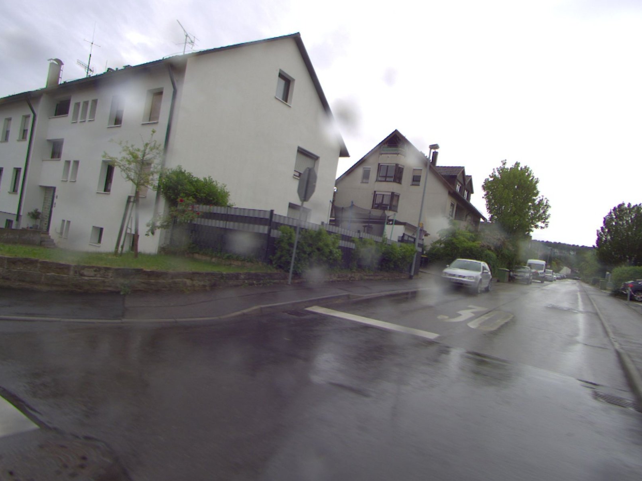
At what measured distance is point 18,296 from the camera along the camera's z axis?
6.90 m

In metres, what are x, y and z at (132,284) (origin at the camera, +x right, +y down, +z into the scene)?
(-3.56, 0.80, 7.59)

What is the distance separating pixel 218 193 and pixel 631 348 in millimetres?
12550

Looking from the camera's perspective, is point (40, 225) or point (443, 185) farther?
point (443, 185)

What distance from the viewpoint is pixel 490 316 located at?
422 inches

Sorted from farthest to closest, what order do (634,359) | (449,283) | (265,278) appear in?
1. (449,283)
2. (265,278)
3. (634,359)

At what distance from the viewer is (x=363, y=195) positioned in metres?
41.6

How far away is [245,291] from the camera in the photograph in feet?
29.4

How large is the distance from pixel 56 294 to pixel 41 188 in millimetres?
16735

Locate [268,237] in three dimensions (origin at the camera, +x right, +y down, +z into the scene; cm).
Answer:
(-142, -9, 1078)

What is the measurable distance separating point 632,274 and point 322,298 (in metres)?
30.7

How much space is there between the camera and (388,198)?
39.2 m

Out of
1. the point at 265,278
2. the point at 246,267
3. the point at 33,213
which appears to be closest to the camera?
the point at 265,278

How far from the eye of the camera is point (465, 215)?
42.8m

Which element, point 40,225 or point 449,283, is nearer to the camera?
point 449,283

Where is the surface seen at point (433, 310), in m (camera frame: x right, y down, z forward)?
(3.08, 1.84, 10.65)

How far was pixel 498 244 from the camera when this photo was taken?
35850 mm

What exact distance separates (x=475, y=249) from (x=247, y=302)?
1090 inches

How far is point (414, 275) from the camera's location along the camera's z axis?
60.6 ft

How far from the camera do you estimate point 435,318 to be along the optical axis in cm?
927

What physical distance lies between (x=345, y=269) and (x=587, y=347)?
303 inches

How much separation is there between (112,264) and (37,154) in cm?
1641

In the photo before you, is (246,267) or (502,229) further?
(502,229)
